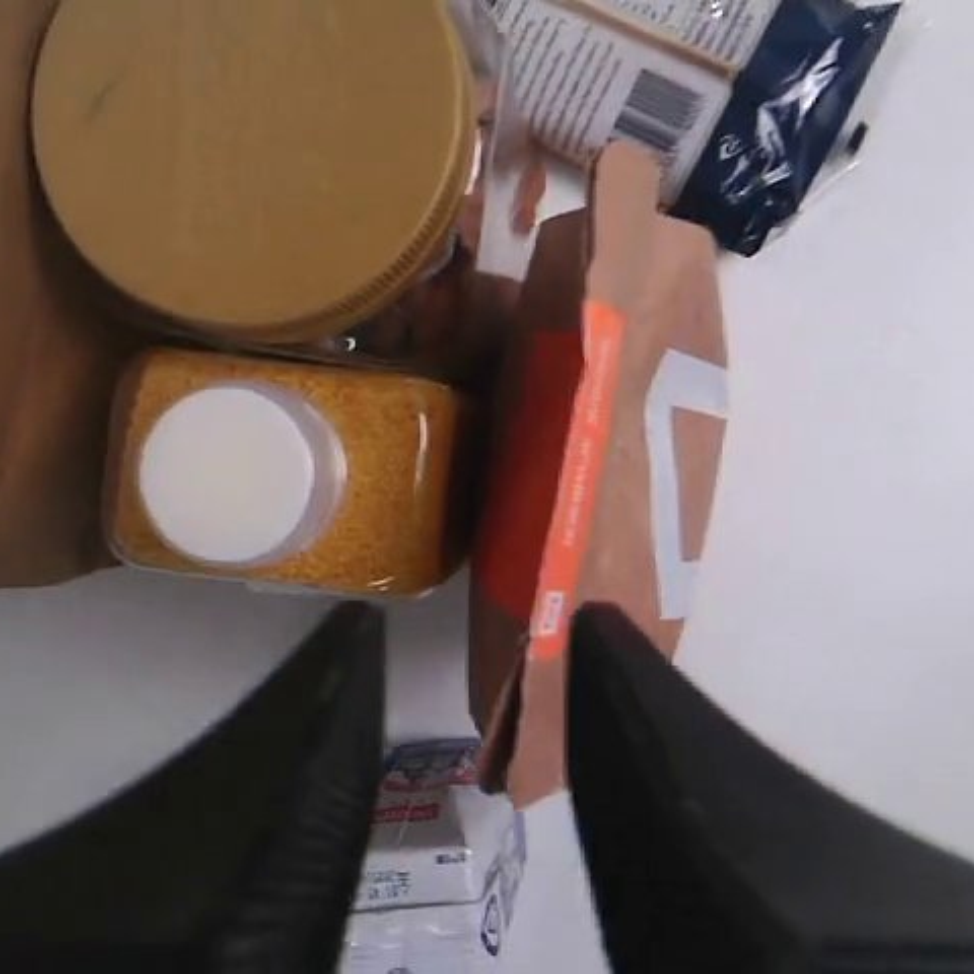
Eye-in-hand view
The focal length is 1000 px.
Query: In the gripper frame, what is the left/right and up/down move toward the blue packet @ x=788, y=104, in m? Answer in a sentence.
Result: The in-plane displacement from the gripper axis to the blue packet @ x=788, y=104 amounts to 0.10 meters to the right and 0.06 meters up.
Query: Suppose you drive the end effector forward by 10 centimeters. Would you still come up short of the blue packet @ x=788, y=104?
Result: yes
